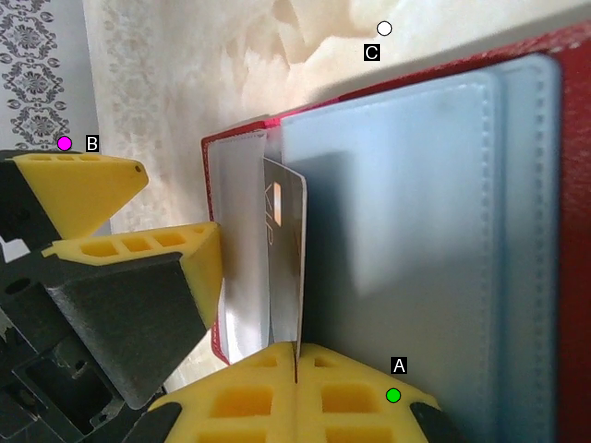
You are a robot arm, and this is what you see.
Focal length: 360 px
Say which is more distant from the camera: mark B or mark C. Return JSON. {"estimate": "mark B"}
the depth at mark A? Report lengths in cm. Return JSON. {"estimate_cm": 6.6}
